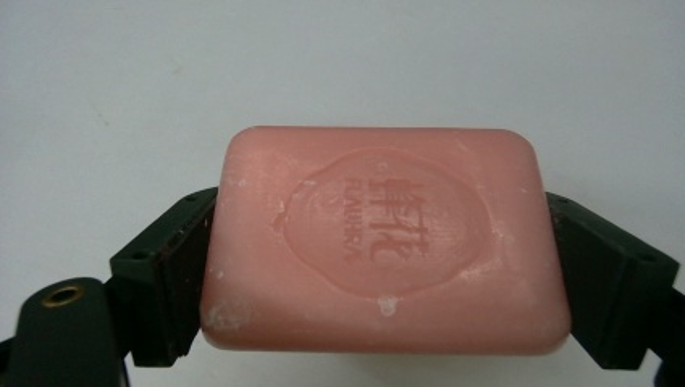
Looking at this photo, what's the depth of the spot at 419,233? -> 7.6 centimetres
Where along the depth axis is the spot at 163,181, counting from the camera? -> 24.4 centimetres
Check which of the spot at 50,52 and the spot at 154,344 is farther from the camera. -> The spot at 50,52
I'm trying to tell which is farther from the camera, the spot at 551,124 or the spot at 63,323. -> The spot at 551,124
At what distance from the camera does the spot at 309,91 appear? -> 25.4 centimetres
